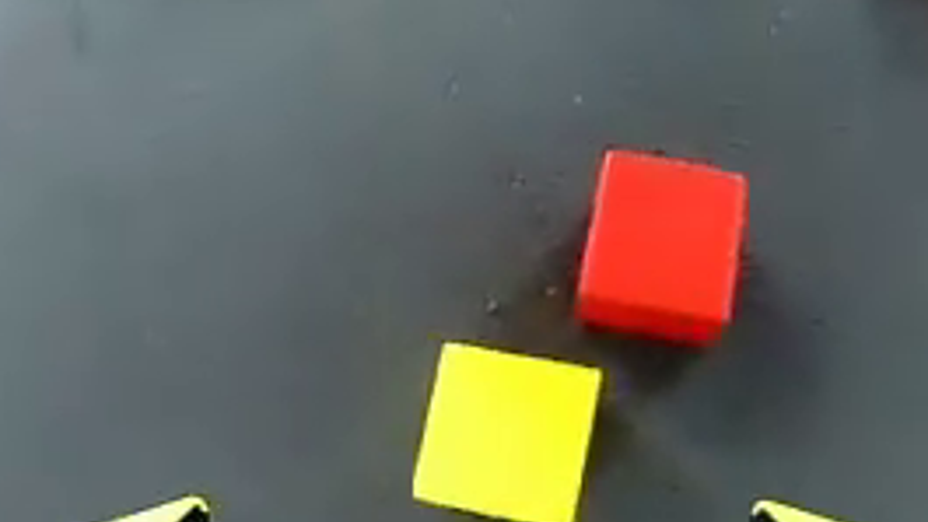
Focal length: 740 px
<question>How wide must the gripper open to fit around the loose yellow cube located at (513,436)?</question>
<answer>about 1.2 in</answer>
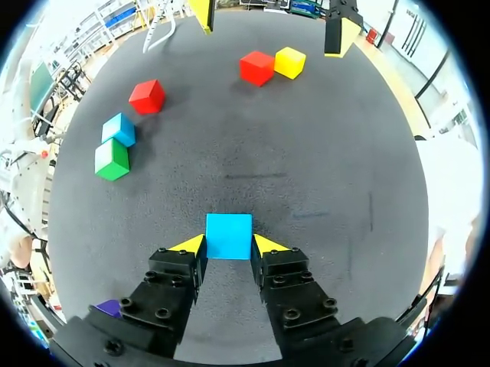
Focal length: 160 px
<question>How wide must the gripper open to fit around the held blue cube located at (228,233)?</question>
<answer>about 1.2 in</answer>
